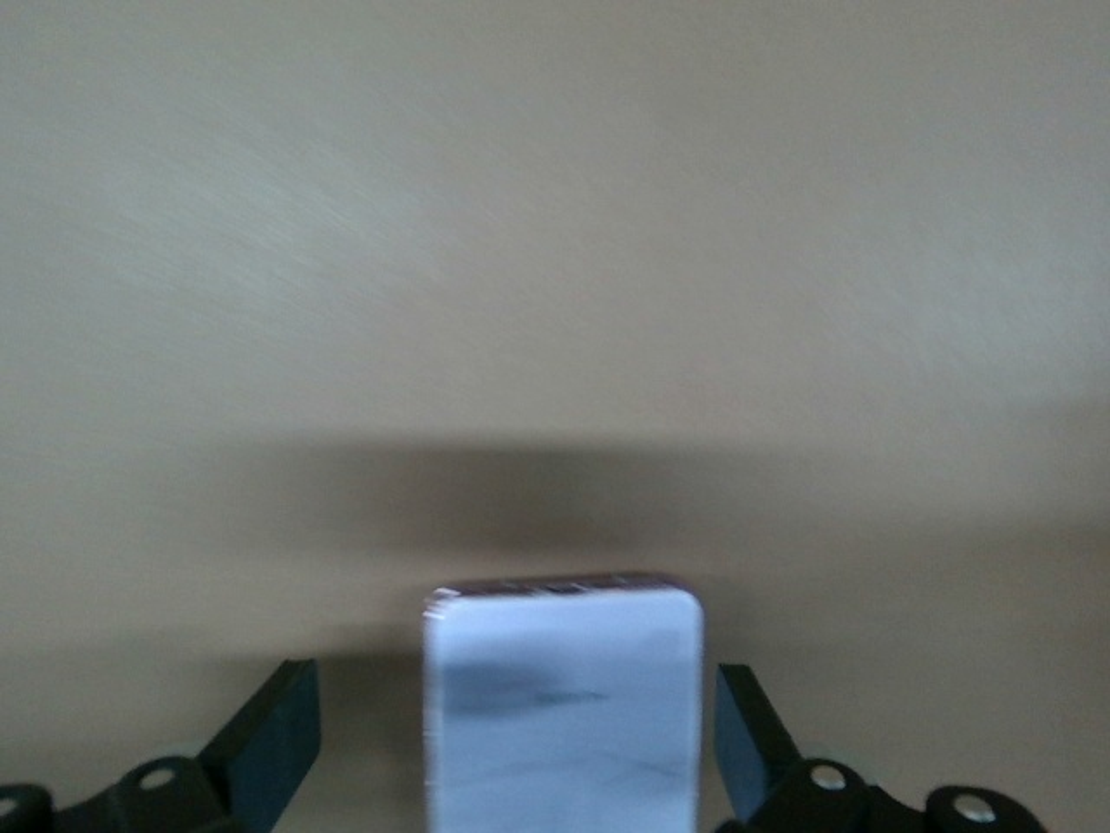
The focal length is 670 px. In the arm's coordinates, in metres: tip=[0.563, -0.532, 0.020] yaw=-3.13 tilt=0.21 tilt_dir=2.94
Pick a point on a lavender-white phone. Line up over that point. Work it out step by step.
Lavender-white phone: pixel (562, 708)
Where the gripper would land: (518, 678)
Error right in the picture ~ 0.009 m
Error up in the picture ~ -0.003 m
Picture right, in the arm's axes = (cos(yaw), sin(yaw)) = (cos(-3.13), sin(-3.13)) = (-1.000, -0.012)
Picture up, in the arm's axes = (-sin(yaw), cos(yaw)) = (0.012, -1.000)
Move = error right * picture right + error up * picture up = 0.009 * (-1.000, -0.012) + (-0.003) * (0.012, -1.000) = (-0.009, 0.003) m
Goal = tip + move = (0.563, -0.532) + (-0.009, 0.003) = (0.554, -0.529) m
Distance to move = sqrt((-0.009)**2 + 0.003**2) = 0.009 m
Lined up to begin with (within 0.02 m)? 0.009 < 0.02, so yes
